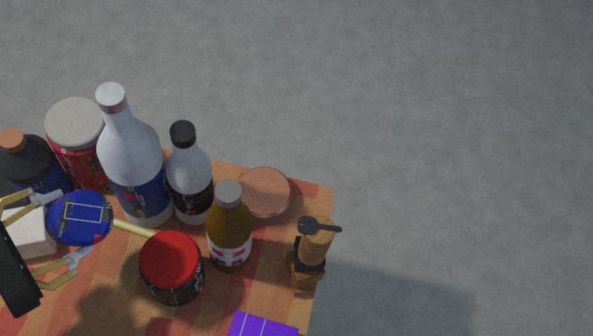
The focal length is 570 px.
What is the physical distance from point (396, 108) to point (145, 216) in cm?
113.6

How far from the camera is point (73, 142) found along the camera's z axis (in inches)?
29.12

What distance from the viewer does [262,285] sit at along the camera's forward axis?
831 mm

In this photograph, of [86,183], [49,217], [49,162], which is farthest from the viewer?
[86,183]

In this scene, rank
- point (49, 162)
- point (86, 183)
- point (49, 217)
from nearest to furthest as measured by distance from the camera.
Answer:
point (49, 217) → point (49, 162) → point (86, 183)

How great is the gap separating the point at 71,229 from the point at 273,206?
321 millimetres

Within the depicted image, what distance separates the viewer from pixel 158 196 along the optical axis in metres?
0.78

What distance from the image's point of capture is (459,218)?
1638mm

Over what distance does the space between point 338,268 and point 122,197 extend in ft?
2.90

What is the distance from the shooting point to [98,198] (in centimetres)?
61.6

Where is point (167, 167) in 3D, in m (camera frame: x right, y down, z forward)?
(-0.166, 0.000, 0.738)

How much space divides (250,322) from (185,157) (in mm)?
248

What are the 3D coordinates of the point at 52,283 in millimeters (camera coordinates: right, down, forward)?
(-268, 127, 631)

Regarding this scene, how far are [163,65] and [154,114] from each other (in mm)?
178

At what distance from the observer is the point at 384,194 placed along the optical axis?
1650 millimetres

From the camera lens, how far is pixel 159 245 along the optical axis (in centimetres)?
73.6

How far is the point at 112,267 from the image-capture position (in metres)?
0.82

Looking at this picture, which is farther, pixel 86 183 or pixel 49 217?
pixel 86 183

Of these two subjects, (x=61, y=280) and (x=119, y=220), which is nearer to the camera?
(x=61, y=280)

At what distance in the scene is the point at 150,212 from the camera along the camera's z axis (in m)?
0.80

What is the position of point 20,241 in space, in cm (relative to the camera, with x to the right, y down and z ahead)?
(-37.0, 9.8, 77.1)

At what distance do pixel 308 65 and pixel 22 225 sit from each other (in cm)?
119.5

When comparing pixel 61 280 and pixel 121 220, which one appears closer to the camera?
pixel 61 280
